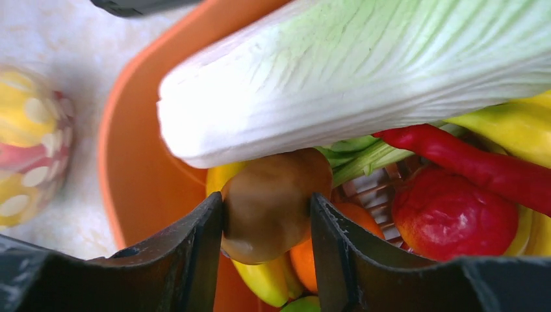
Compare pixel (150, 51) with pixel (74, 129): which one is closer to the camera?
pixel (150, 51)
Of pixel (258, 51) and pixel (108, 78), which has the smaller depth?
pixel (258, 51)
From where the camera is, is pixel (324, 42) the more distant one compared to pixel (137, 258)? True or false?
true
